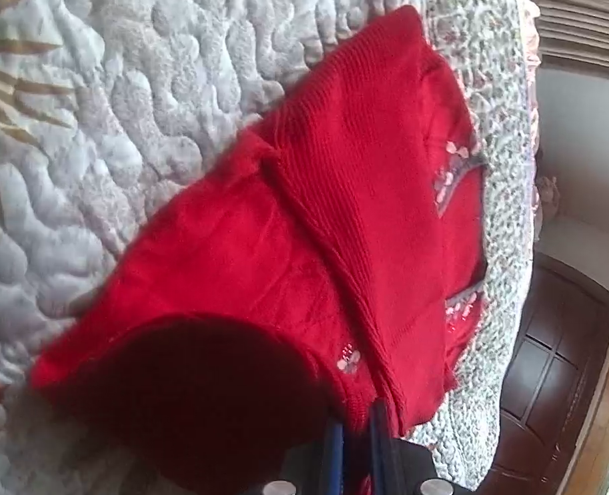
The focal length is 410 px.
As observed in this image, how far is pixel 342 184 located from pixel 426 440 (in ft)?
1.805

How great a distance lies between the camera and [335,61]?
226 millimetres

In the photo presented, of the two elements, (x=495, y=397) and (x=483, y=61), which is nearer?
(x=483, y=61)

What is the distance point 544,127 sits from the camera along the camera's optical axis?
1.718 m

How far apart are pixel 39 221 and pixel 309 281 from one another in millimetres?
171

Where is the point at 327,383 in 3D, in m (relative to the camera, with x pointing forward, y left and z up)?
(0.110, -0.006, -0.038)

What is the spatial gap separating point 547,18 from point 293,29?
166.3cm

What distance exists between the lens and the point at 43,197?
0.139 meters

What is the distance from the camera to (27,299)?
14.5 cm

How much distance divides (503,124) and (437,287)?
189mm

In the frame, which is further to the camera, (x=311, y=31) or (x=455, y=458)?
(x=455, y=458)

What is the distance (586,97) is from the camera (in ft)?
4.712

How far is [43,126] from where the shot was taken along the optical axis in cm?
13.0

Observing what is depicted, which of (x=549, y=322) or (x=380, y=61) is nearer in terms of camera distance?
(x=380, y=61)

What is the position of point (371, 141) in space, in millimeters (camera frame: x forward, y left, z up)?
(268, -44, 73)

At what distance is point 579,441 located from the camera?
1.160 m

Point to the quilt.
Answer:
(21, 117)

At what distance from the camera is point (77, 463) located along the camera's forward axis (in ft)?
0.583
